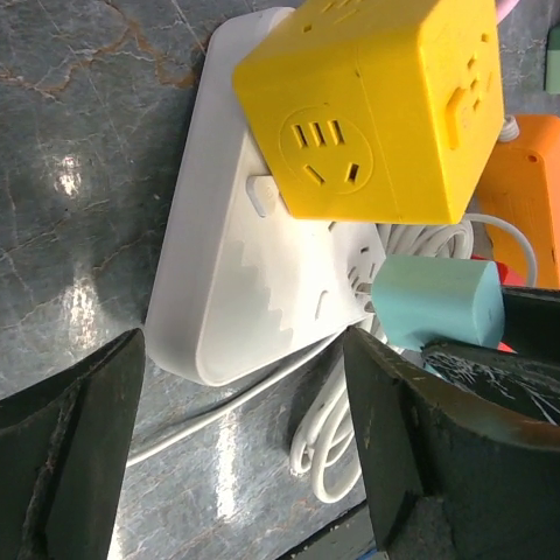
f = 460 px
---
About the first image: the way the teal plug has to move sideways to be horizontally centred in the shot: left.
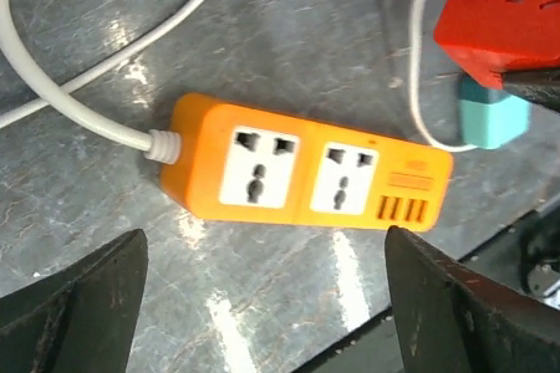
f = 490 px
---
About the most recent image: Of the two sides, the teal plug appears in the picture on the right.
